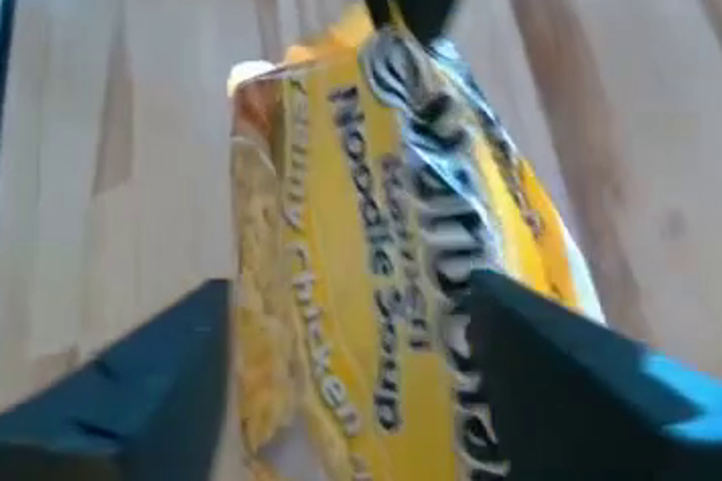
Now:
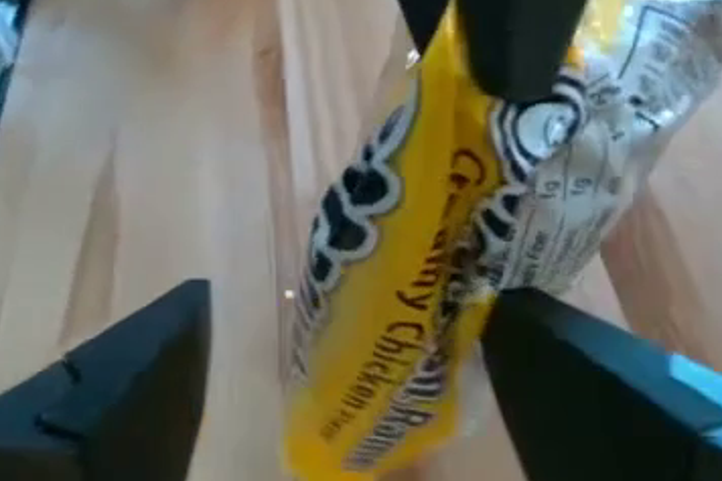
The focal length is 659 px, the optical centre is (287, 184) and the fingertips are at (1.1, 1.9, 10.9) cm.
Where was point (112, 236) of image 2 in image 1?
[128, 104]
